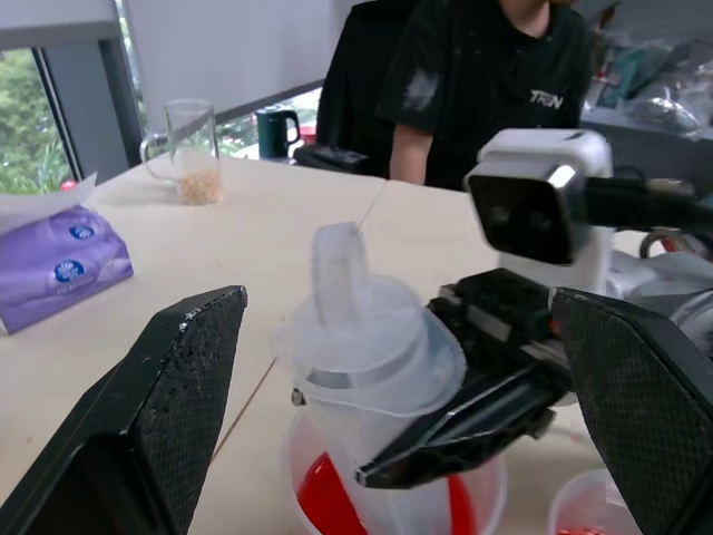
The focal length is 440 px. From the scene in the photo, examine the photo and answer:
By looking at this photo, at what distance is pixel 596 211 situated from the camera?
145 mm

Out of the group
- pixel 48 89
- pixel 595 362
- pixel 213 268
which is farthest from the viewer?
pixel 48 89

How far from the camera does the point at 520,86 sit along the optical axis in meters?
0.88

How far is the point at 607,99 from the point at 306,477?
1510mm

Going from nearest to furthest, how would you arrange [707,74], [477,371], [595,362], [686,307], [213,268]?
[595,362] < [477,371] < [686,307] < [213,268] < [707,74]

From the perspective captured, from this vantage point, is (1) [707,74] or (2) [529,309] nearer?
(2) [529,309]

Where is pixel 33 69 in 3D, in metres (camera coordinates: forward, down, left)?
(0.817, -0.385, 0.604)

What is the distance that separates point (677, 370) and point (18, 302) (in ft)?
1.34

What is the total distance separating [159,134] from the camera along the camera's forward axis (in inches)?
21.03

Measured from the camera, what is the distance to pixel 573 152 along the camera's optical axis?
0.14 metres

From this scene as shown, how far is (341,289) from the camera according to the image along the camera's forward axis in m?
0.12

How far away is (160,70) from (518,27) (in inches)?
27.84

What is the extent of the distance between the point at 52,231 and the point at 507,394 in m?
0.38

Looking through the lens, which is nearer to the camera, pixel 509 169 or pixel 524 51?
pixel 509 169

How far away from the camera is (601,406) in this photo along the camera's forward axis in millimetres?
82

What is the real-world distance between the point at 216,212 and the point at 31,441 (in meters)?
0.34

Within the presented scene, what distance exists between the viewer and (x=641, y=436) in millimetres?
71

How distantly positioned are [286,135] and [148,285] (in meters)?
1.10

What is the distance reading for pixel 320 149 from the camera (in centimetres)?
98.5

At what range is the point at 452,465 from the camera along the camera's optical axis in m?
0.12

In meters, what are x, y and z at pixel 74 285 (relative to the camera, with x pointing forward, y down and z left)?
(0.363, 0.010, 0.233)

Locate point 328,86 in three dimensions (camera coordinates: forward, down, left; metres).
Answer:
(1.174, -0.502, 0.071)

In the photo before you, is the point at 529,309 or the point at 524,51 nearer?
the point at 529,309
